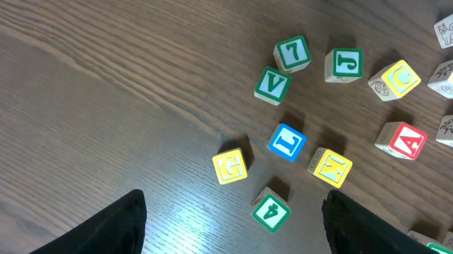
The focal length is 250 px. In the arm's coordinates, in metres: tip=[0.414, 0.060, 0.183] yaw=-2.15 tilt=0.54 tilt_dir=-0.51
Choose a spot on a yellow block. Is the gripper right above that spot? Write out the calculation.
Yellow block: at (229, 165)
Where the gripper would land: (236, 163)
Gap right in the picture ≈ -0.007 m
Gap up in the picture ≈ -0.004 m
Picture right, in the arm's axes = (cos(yaw), sin(yaw)) = (cos(-2.15), sin(-2.15)) = (-0.547, -0.837)
Picture up, in the arm's axes = (-sin(yaw), cos(yaw)) = (0.837, -0.547)
Move = gap right × picture right + gap up × picture up = -0.007 × (-0.547, -0.837) + (-0.004) × (0.837, -0.547) = (0.000, 0.008) m
Target = tip + move = (0.414, 0.060) + (0.000, 0.008) = (0.414, 0.068) m
Length of the move = √(0.000² + 0.008²) = 0.008 m
Lined up (within 0.02 m)? 0.008 < 0.02, so yes
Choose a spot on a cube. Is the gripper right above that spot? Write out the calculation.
Cube: at (396, 79)
Where the gripper would land: (236, 163)
Gap right in the picture ≈ 0.161 m
Gap up in the picture ≈ 0.086 m
Picture right, in the arm's axes = (cos(yaw), sin(yaw)) = (cos(-2.15), sin(-2.15)) = (-0.547, -0.837)
Picture up, in the arm's axes = (-sin(yaw), cos(yaw)) = (0.837, -0.547)
Move = gap right × picture right + gap up × picture up = 0.161 × (-0.547, -0.837) + 0.086 × (0.837, -0.547) = (-0.016, -0.182) m
Target = tip + move = (0.414, 0.060) + (-0.016, -0.182) = (0.398, -0.122) m
Length of the move = √((-0.016)² + (-0.182)²) = 0.183 m
Lined up (within 0.02 m)? 0.183 ≥ 0.02, so no
